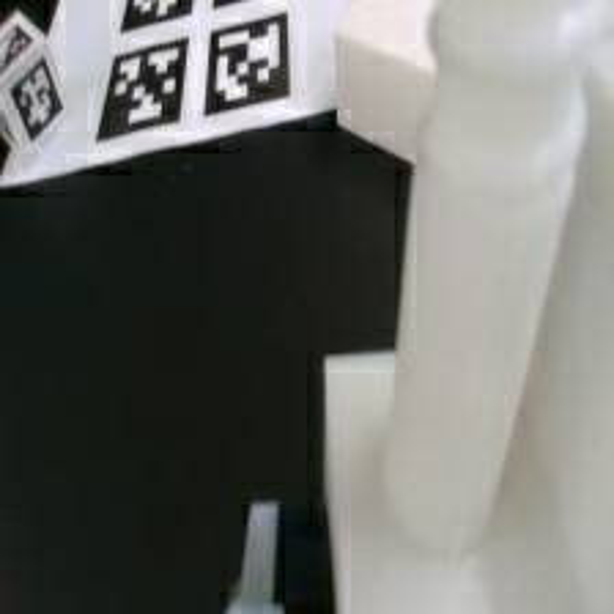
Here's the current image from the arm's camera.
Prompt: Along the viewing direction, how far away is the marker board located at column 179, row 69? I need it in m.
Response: 0.256

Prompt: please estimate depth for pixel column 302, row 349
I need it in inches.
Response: 6.8

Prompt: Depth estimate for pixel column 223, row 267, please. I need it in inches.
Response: 7.6

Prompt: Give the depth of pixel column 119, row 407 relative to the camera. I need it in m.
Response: 0.173

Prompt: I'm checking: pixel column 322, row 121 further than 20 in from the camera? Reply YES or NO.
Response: NO.

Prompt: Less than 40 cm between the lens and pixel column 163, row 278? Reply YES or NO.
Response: YES.

